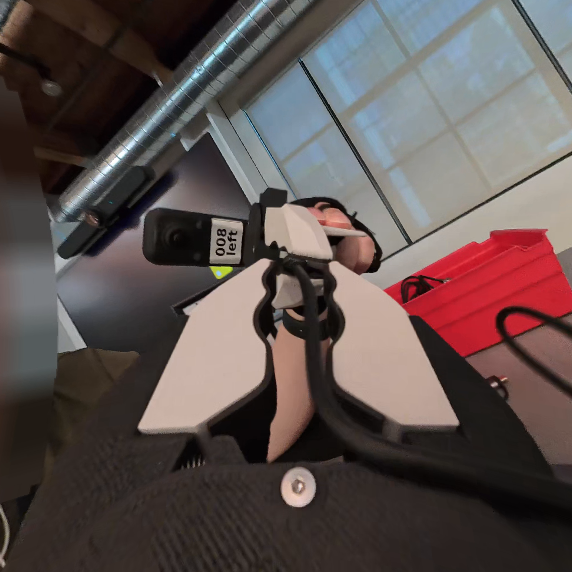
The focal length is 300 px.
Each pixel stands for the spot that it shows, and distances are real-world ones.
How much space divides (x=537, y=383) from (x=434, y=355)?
0.283 metres

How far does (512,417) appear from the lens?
0.063 meters

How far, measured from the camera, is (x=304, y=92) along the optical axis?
2.812m

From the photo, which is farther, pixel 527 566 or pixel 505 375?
pixel 505 375

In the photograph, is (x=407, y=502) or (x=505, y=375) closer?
(x=407, y=502)

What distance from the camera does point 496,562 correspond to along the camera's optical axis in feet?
0.136

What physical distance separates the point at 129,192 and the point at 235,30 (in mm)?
1511

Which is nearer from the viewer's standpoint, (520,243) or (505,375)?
(505,375)

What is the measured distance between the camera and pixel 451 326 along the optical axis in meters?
0.376

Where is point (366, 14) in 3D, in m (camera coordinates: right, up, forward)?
(0.705, 2.366, 2.503)

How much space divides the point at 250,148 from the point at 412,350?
10.886ft

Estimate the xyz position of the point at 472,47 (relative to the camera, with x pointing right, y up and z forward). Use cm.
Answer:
(150.7, 192.8, 228.0)

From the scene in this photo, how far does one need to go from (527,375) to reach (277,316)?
1.074 m

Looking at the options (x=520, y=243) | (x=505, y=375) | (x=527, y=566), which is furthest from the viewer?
(x=520, y=243)

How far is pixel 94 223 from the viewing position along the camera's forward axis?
70.58 inches

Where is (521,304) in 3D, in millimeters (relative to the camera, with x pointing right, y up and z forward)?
(286, -22, 347)

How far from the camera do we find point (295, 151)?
295.5 cm

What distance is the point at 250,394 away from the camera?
2.81 inches

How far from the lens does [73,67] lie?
2.550 m

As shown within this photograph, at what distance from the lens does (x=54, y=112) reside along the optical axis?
2759 mm

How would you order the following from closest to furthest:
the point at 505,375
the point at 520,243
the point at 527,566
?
the point at 527,566
the point at 505,375
the point at 520,243

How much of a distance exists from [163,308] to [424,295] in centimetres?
174.5

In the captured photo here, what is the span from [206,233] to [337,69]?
3149mm
